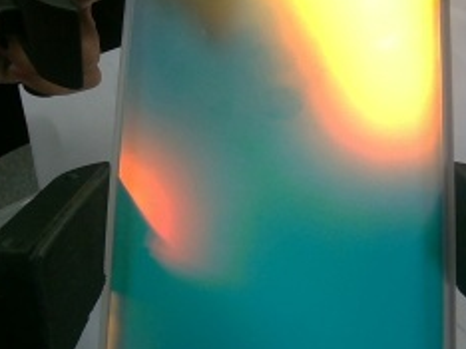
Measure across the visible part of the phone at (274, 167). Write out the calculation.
Actual span ≈ 6.1 cm
Endpoints: (118, 167), (451, 167)
Apparent span = 451 − 118 = 333 px
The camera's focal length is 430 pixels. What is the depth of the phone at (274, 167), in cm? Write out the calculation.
Depth = focal length × actual span / apparent span = 430 × 6.1 / 333 = 7.9 cm
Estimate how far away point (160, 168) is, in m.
0.081
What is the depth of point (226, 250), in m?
0.080
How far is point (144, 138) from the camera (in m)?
0.081
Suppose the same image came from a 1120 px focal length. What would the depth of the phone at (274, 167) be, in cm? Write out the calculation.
Depth = focal length × actual span / apparent span = 1120 × 6.1 / 333 = 20.5 cm
